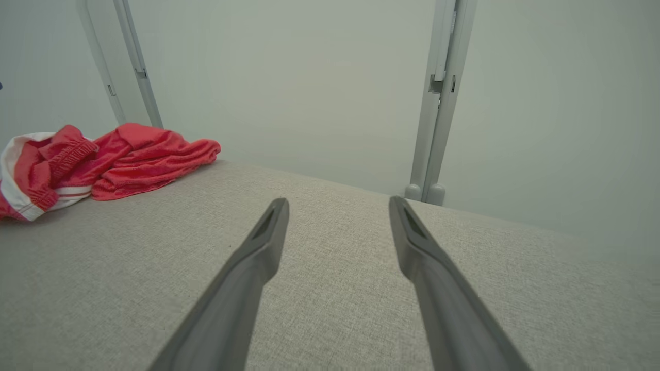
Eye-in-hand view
Operator: If I'm looking through this camera, how far away is the point at <574, 140>?
Robot: 470 millimeters
Operator: If I'm looking through this camera, how far away is the point at <64, 318>?
Robot: 181 millimeters
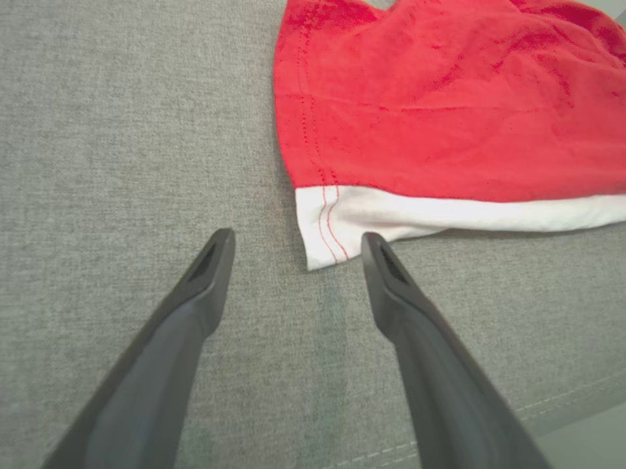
Operator: If I'm looking through this camera, how far away is the point at <308, 173>?
Robot: 119 millimeters
Operator: If I'm looking through this camera, how far away is the point at <48, 165>?
Robot: 99 millimeters
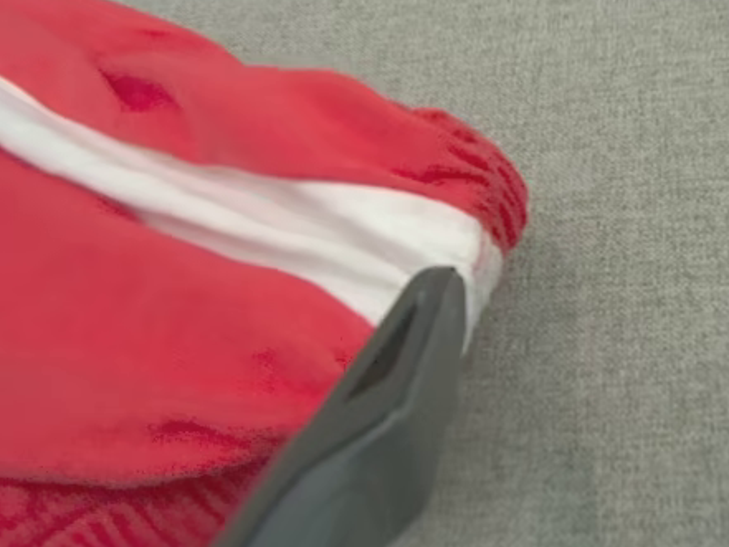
Operator: If I'm looking through this camera, how far away is the point at <500, 496>?
Robot: 125 millimeters
Operator: If I'm looking through this camera, how far away is the point at <561, 66>?
Robot: 170 millimeters
